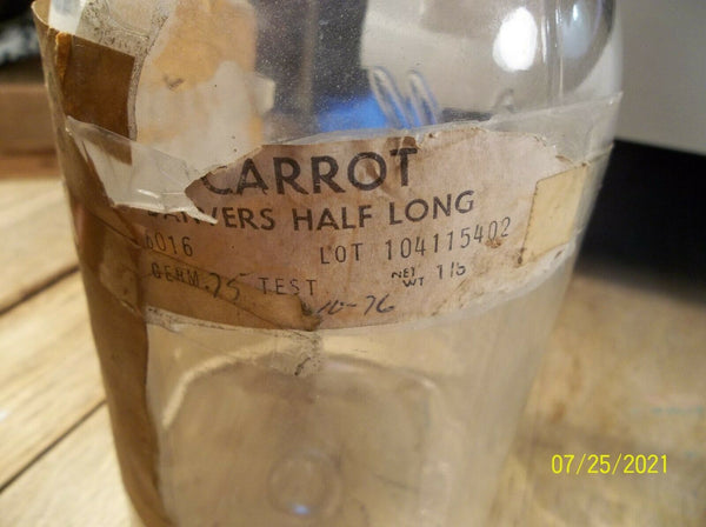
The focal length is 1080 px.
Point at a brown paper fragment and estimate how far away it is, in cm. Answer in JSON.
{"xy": [554, 212], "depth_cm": 22.8}
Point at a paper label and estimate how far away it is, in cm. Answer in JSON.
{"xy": [371, 226], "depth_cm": 20.8}
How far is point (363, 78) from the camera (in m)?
0.217
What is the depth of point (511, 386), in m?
0.282
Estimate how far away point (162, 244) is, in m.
0.217
